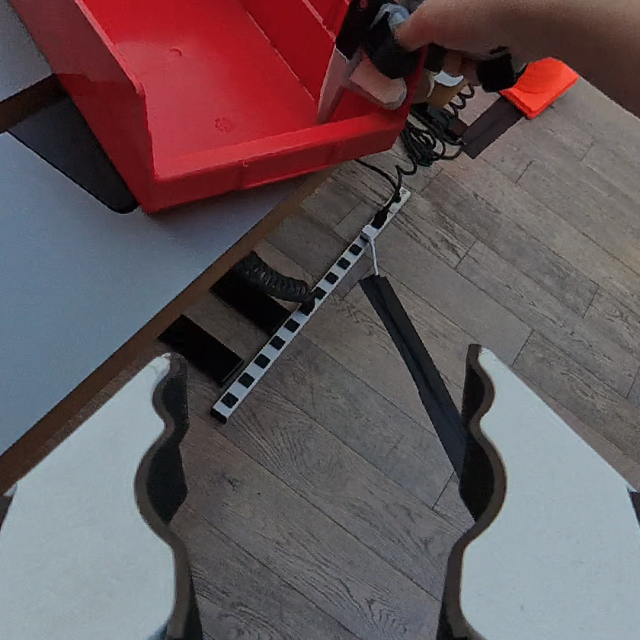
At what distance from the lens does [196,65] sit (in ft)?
1.711

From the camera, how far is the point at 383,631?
3.725 ft

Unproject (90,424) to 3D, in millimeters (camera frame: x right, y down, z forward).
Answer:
(-40, 19, 105)

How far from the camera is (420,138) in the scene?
198.4 centimetres

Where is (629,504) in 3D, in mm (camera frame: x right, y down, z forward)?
(45, 27, 85)

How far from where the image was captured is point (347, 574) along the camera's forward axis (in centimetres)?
118.0

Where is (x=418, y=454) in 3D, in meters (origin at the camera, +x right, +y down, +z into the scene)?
(0.229, 0.317, 1.388)

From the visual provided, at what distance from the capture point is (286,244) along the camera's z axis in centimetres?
161.4

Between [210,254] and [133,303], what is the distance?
6.5 centimetres

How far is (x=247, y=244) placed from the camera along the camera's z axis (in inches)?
17.83

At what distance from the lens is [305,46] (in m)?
0.537

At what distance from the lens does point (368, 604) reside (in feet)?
3.806

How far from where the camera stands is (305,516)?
1225 millimetres
